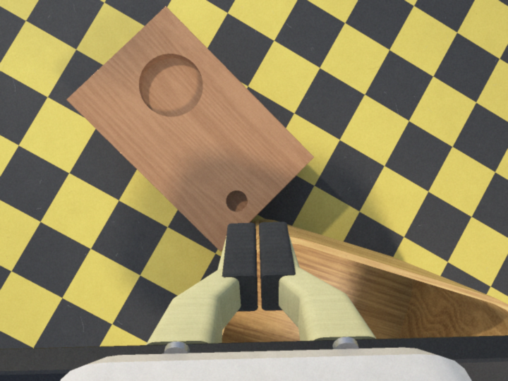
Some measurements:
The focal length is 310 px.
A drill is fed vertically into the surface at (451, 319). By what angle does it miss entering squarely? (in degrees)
90 deg
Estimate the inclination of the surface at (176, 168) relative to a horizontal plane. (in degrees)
0 deg
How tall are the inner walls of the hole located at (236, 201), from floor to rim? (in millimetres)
10 millimetres
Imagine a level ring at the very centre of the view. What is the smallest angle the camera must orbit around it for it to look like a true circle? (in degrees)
4 deg
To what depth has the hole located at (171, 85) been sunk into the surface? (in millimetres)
8 millimetres
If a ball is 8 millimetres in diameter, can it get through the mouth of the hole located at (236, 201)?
Yes
